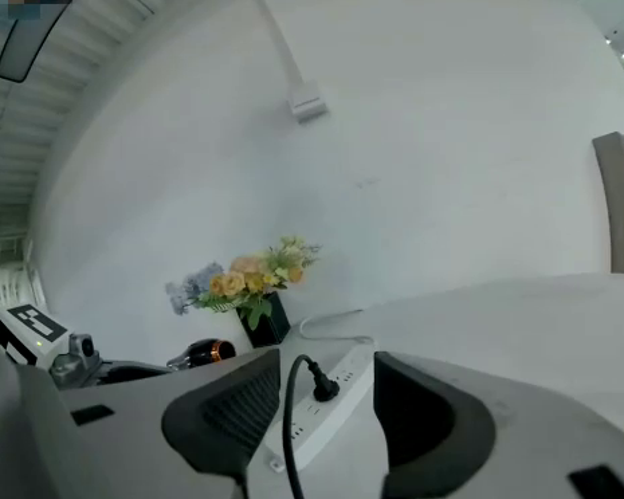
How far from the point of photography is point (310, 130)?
1.652 ft

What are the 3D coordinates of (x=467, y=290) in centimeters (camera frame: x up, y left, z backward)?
(-10.3, -38.9, -42.4)

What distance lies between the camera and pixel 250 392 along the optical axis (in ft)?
0.250

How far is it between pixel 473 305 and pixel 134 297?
3.900 ft

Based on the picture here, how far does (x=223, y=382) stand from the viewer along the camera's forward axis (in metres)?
0.066

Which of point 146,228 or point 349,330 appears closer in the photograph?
point 349,330

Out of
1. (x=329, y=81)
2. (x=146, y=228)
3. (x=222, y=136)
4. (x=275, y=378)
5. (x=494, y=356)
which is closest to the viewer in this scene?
(x=275, y=378)

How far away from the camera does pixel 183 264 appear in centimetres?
63.6

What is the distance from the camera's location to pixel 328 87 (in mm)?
479

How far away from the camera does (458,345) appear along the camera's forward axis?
0.266 meters

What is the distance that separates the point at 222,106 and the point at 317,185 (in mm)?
424

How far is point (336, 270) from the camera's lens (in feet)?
1.750

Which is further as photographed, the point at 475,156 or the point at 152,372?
the point at 475,156

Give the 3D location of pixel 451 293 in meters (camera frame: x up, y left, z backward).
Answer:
(-0.111, -0.355, -0.446)

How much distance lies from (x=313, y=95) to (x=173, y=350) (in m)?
1.039

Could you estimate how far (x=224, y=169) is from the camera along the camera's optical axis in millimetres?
565

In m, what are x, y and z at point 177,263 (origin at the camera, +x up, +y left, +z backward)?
(-0.049, 0.472, -0.641)

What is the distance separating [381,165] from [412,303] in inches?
14.22

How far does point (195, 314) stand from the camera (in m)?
0.644

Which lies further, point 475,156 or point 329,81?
point 329,81

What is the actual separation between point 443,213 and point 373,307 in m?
0.309

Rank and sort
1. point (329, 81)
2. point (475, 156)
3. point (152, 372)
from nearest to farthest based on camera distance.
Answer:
point (152, 372) → point (475, 156) → point (329, 81)

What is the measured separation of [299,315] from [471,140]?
693 millimetres
